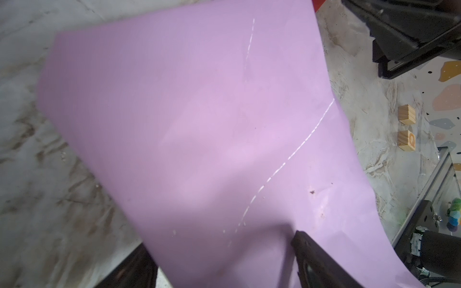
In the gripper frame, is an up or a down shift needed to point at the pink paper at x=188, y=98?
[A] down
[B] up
B
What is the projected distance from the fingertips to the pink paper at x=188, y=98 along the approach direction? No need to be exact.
20 mm
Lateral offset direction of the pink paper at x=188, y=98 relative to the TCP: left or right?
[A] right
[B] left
B
